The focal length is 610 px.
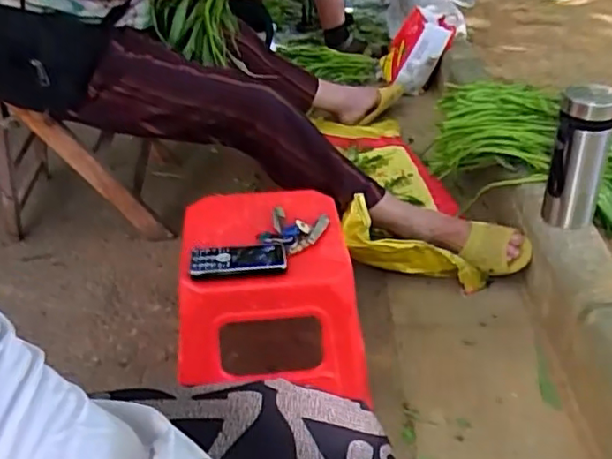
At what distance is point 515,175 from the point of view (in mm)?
1193

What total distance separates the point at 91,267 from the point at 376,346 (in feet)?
1.860

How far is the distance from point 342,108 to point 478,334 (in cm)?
76.8

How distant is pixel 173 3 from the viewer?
3.717ft

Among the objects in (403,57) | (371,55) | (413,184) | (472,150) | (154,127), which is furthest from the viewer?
(371,55)

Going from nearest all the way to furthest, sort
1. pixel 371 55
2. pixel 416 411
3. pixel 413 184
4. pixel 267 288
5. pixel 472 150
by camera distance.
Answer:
1. pixel 267 288
2. pixel 416 411
3. pixel 472 150
4. pixel 413 184
5. pixel 371 55

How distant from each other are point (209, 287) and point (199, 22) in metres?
0.585

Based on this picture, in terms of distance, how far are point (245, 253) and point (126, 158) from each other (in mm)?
793

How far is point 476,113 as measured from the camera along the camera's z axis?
1158mm

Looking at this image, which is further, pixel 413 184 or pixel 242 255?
pixel 413 184

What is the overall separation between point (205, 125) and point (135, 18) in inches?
9.11

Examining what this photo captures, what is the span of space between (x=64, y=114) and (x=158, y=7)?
25.6 cm

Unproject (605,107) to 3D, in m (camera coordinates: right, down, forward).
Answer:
(0.436, -0.178, 0.904)

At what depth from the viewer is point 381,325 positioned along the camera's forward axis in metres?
1.050

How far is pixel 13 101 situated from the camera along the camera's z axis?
989 millimetres

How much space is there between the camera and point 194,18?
3.690ft

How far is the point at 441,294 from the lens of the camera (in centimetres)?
111.6

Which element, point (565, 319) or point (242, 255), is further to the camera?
point (565, 319)

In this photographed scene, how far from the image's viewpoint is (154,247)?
1.220m

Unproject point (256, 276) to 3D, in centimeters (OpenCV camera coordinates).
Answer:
(-6.2, 5.9, 76.8)

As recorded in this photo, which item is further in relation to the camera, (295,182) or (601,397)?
(295,182)

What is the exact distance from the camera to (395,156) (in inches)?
57.09

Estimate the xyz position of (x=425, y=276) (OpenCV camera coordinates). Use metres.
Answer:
(0.217, 0.086, 1.124)
